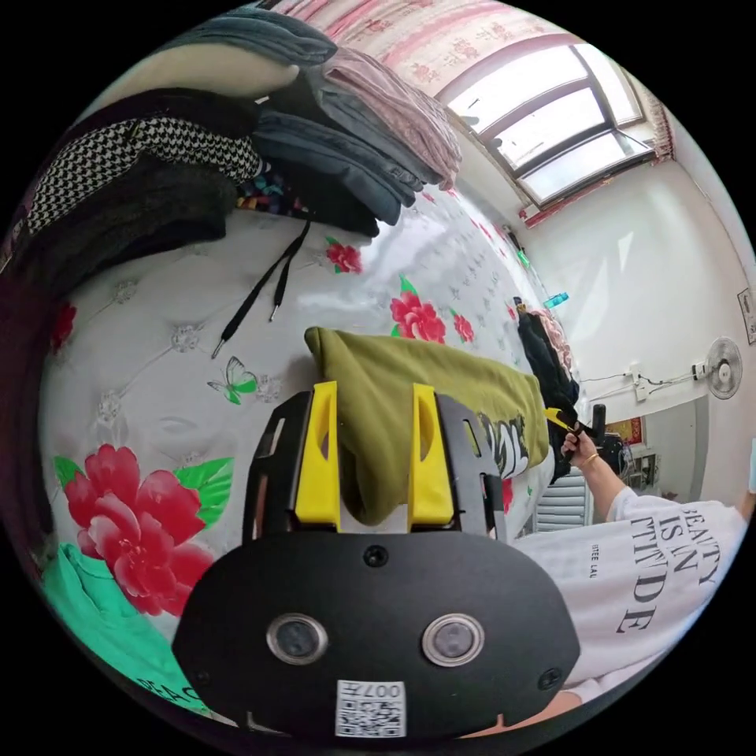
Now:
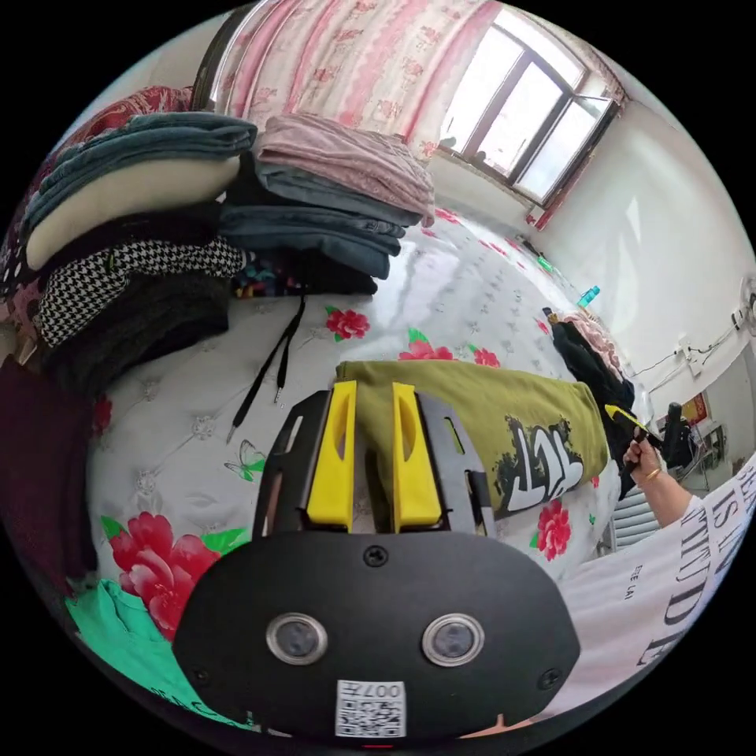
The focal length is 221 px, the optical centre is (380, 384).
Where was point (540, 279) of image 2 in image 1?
[516, 270]
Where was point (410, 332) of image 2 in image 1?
[403, 282]
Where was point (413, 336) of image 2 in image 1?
[405, 286]
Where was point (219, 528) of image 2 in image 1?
[197, 459]
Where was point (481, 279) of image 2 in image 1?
[466, 253]
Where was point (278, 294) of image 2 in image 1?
[281, 212]
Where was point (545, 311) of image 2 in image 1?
[515, 300]
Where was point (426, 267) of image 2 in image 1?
[420, 226]
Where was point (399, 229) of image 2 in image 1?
[418, 183]
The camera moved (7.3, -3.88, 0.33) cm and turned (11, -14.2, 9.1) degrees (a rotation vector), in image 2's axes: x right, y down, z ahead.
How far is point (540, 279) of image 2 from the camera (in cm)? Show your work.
In image 1: (516, 270)
Lens distortion: too large to triangulate
Depth ≈ 126.8 cm
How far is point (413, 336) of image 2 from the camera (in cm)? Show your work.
In image 1: (405, 286)
Lens distortion: small
With the camera's turn undone = (405, 286) rotated by (-11, 14.2, -9.1) degrees = (447, 323)
Shift in x = 447 − 413 = 34 px
Pixels from centre = 447 − 380 = 67 px
Depth = (focal length × move right − pixels from centre × move ahead) ÷ shift = (221 × 7.3 − 67 × 0.33) ÷ 34 = (1613.3 − 22.11) ÷ 34 = 1591.19 ÷ 34 = 46.8 cm
